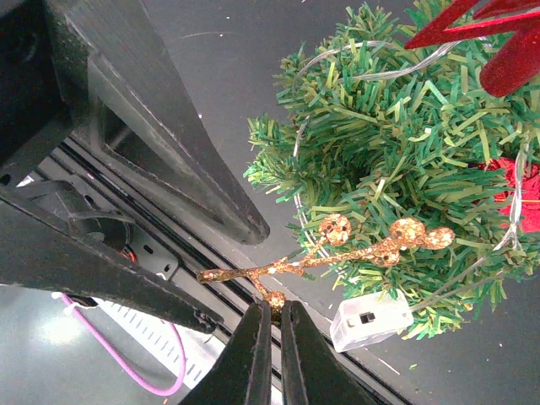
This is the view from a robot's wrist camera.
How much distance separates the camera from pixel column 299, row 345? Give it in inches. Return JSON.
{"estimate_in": 3}
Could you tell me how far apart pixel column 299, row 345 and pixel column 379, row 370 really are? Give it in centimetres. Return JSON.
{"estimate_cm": 36}
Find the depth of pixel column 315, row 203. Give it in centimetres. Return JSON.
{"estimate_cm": 19}
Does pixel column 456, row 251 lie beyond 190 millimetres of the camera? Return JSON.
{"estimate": false}
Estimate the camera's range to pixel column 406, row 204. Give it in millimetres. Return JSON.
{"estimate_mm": 142}
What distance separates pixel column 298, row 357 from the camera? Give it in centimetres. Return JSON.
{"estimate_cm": 6}
